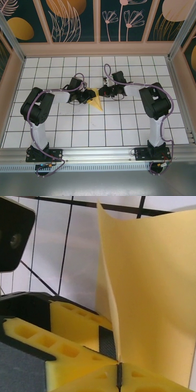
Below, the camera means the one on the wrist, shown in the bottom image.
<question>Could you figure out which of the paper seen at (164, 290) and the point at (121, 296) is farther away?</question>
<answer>the point at (121, 296)</answer>
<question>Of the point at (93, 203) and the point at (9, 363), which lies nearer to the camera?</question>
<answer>the point at (9, 363)</answer>
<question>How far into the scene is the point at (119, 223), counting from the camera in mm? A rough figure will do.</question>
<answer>151mm</answer>
